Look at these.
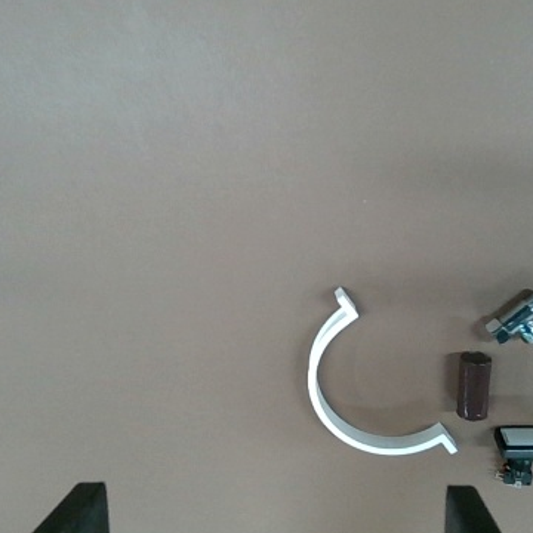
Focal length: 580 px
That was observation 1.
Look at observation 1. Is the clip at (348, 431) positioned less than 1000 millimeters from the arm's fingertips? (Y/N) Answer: Y
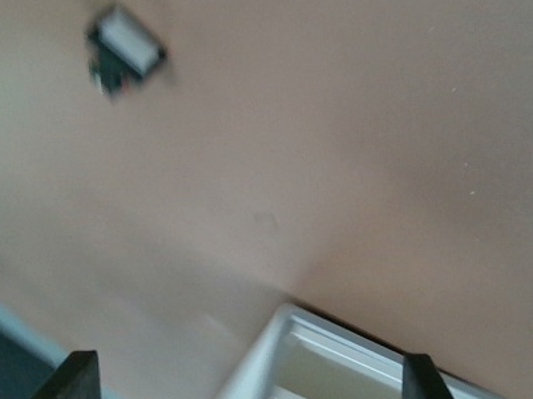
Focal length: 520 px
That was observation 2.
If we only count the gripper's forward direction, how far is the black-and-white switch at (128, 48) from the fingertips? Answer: The forward offset of the black-and-white switch at (128, 48) from the gripper's fingertips along the gripper's pointing direction is 200 millimeters.
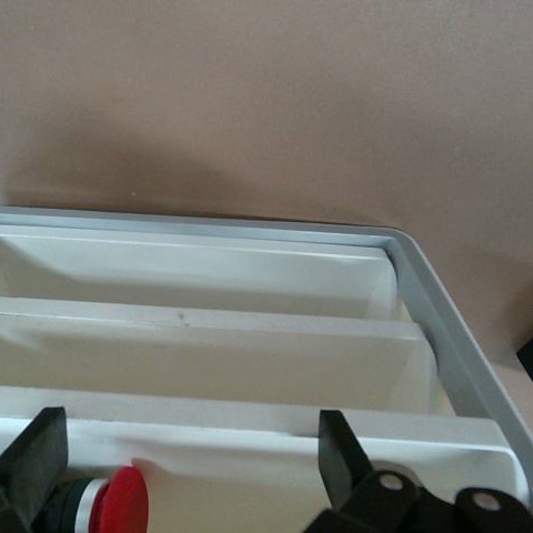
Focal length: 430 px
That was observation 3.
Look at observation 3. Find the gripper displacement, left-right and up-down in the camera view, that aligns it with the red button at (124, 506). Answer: Aligning the claw with the red button at (124, 506) in the tool frame takes 23 millimeters left and 18 millimeters down.
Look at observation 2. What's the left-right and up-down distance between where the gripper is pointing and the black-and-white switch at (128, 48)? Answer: In the plane normal to the approach direction, the tool must move to align with the black-and-white switch at (128, 48) by 96 millimeters left and 140 millimeters up.
